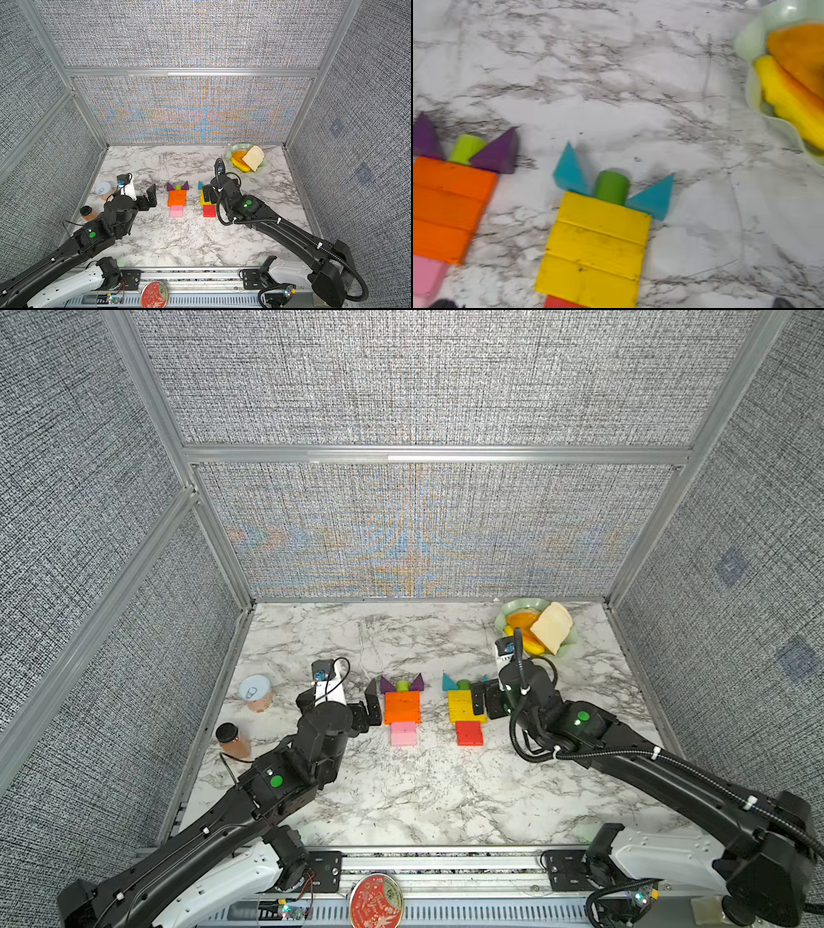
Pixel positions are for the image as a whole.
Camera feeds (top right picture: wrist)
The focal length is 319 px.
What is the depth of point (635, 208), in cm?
31.7
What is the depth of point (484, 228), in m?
0.33
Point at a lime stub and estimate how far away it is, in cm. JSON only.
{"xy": [464, 149], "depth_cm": 35.1}
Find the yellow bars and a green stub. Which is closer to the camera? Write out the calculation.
Yellow bars: pixel (596, 253), depth ≈ 30.0 cm
Green stub: pixel (610, 185), depth ≈ 33.2 cm
Comparison: 30.0 < 33.2
Closer to the camera: yellow bars
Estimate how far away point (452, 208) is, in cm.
32.2
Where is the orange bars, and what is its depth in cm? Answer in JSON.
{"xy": [439, 208], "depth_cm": 32.1}
